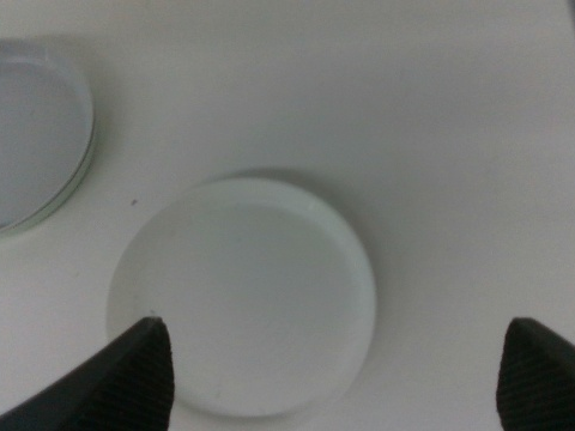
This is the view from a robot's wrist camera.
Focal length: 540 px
The pale grey shallow round bowl located at 8,119: still ahead of the fingertips after they advance 27 inches in the direction they face? Return JSON. -> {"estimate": false}
How far laterally do the gripper fingers have to travel to be aligned with the pale grey shallow round bowl located at 8,119, in inches? A rough figure will do. Return JSON. Count right as positive. -> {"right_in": -10}
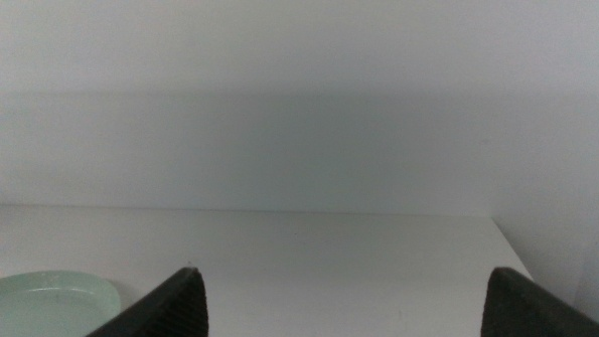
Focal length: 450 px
The pale grey shallow round bowl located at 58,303: still ahead of the fingertips after they advance 5 inches in the direction they face? Return JSON. -> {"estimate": true}
How far laterally do the gripper fingers have to travel to be aligned with the pale grey shallow round bowl, in inches? A rough figure will do. Return JSON. Count right as positive. -> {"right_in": -10}
